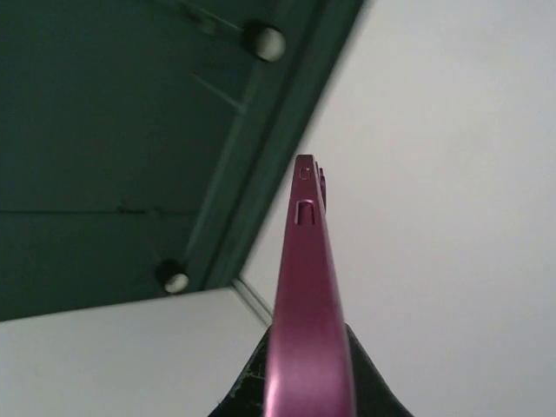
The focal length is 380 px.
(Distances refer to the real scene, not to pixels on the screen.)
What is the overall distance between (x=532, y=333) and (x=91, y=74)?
2.295 meters

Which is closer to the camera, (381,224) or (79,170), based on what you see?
(381,224)

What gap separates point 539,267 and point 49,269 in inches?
110.42

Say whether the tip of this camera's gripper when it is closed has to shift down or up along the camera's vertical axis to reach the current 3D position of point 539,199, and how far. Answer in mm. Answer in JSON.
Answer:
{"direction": "up", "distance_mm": 46}

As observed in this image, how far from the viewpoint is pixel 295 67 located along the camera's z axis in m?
2.110

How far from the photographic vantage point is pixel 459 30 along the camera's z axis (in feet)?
1.776

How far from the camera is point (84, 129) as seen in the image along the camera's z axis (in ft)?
7.295

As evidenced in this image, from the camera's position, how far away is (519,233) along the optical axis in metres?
0.487

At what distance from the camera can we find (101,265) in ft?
9.014

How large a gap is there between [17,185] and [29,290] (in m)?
0.785

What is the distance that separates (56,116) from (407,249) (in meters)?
2.144

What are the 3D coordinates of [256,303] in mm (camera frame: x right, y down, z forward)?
(-45, 205, 818)

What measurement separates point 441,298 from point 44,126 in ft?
7.322

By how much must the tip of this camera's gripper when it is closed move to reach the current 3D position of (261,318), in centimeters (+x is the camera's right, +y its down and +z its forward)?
(-4.1, 19.9, 71.0)

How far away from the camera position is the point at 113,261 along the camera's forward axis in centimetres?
279.4

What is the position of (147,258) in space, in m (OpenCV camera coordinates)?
(-0.992, 0.380, 2.930)

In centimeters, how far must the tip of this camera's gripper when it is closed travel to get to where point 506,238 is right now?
50.6

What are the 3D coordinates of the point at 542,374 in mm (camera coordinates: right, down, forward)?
(348, 219, 469)

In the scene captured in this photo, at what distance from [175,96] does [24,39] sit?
80.1cm

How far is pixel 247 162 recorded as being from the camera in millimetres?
2354

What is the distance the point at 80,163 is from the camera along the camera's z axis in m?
2.315

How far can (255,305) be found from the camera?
2.690 feet

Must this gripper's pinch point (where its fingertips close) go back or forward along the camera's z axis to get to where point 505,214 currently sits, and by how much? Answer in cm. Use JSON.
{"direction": "forward", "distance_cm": 40.3}

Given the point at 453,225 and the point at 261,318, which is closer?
the point at 453,225

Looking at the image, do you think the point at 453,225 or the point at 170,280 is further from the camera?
the point at 170,280

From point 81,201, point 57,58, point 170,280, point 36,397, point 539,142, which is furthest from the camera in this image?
point 81,201

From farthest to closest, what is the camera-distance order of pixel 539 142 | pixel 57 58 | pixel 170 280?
pixel 170 280 → pixel 57 58 → pixel 539 142
